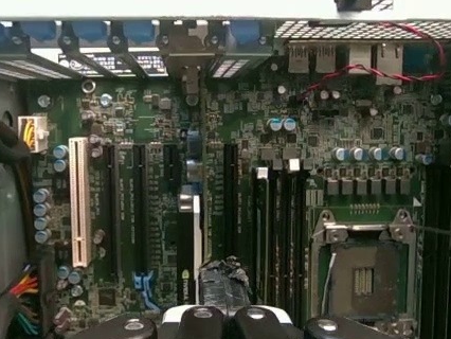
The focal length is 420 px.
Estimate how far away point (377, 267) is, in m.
0.296
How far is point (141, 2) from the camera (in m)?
0.132
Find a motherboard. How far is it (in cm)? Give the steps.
Position in the image: (264, 170)
Edges: (34, 185), (425, 193)
Span in pixels = √((425 - 34)² + (193 - 185)²) = 391 px
Real span ≈ 27.5 cm
Distance = focal length × real span / span in pixels = 420 × 27.5 / 391 = 29.5 cm
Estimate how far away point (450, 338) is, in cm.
30.0
